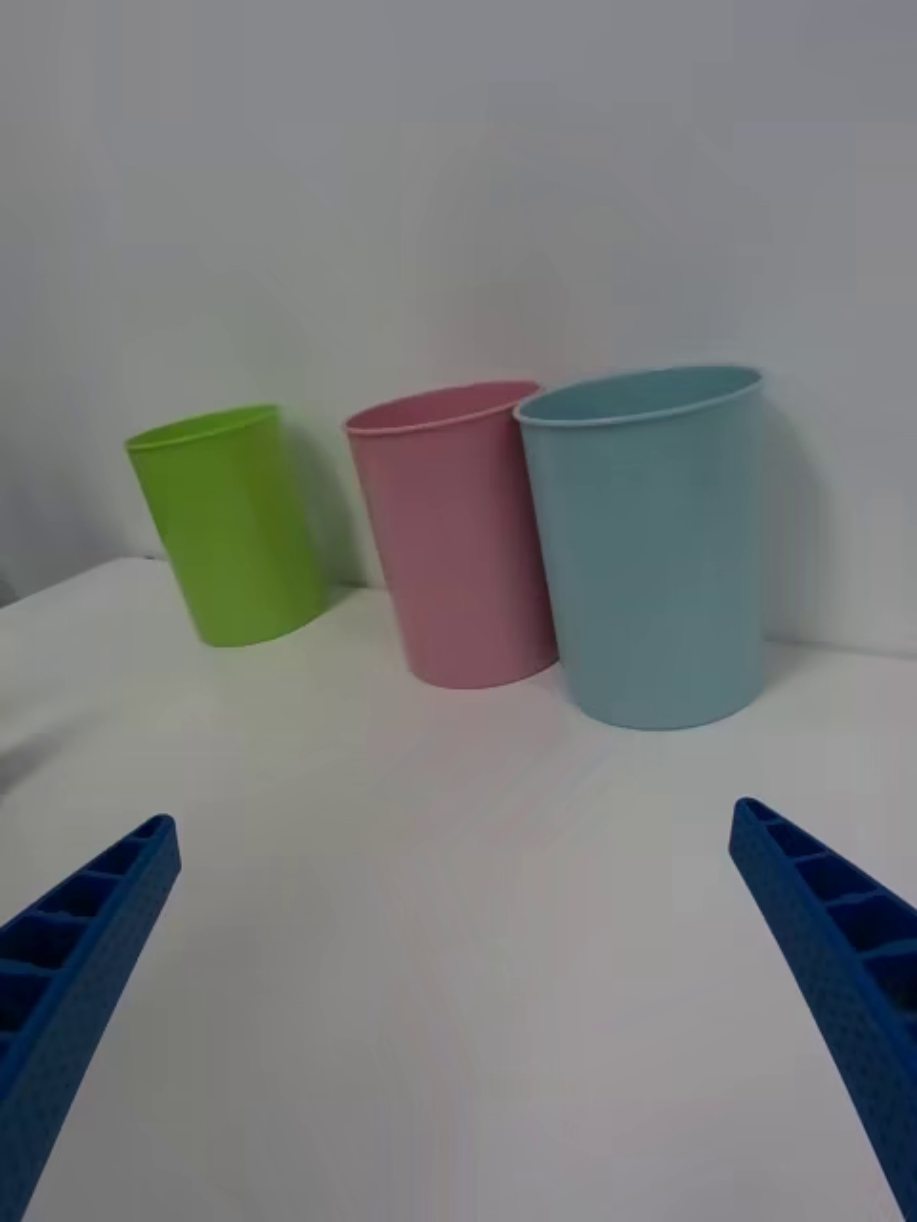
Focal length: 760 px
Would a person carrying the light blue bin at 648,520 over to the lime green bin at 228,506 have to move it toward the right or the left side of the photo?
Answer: left
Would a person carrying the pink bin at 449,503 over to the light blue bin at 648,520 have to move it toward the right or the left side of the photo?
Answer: right
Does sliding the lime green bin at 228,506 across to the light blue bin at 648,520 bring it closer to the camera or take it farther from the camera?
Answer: closer
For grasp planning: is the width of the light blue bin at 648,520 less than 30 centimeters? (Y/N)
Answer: Y
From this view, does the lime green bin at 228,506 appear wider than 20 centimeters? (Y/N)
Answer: N
